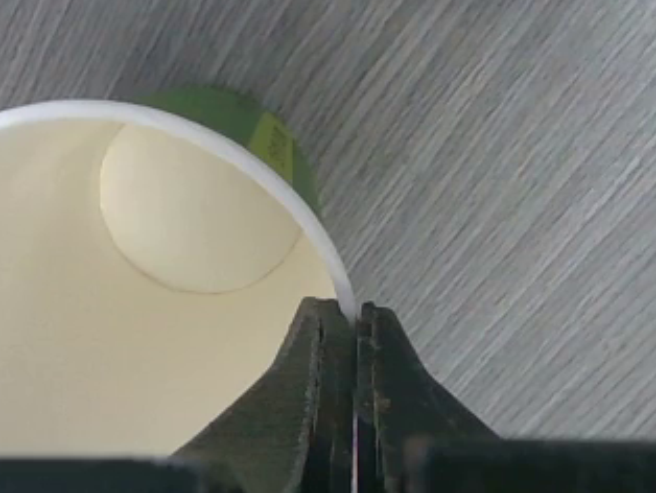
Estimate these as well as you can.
lens-to-pixel (335, 481) distance:
0.08 m.
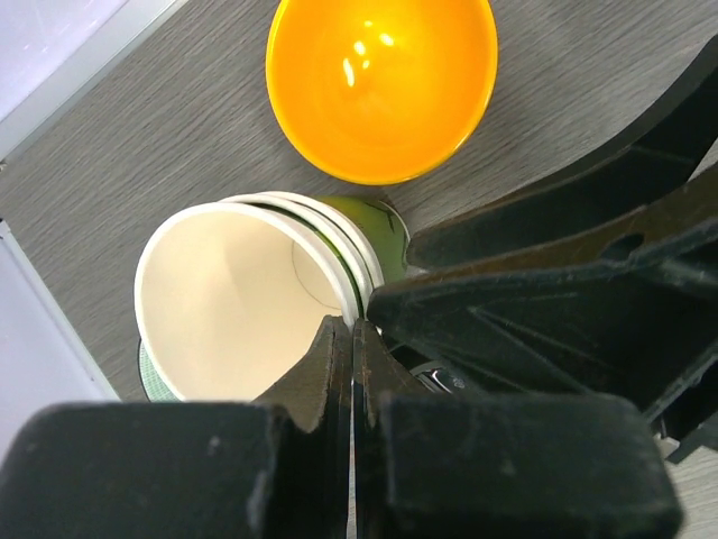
lens-to-pixel (94, 310) distance:
0.35 m.
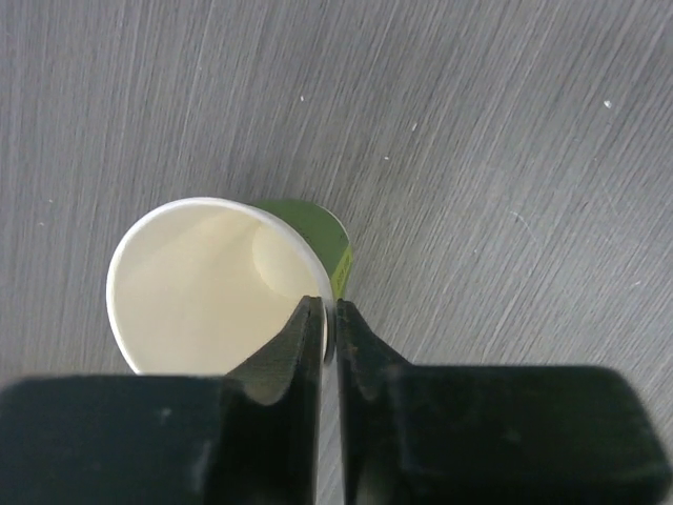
lens-to-pixel (497, 129) distance:
0.21 m.
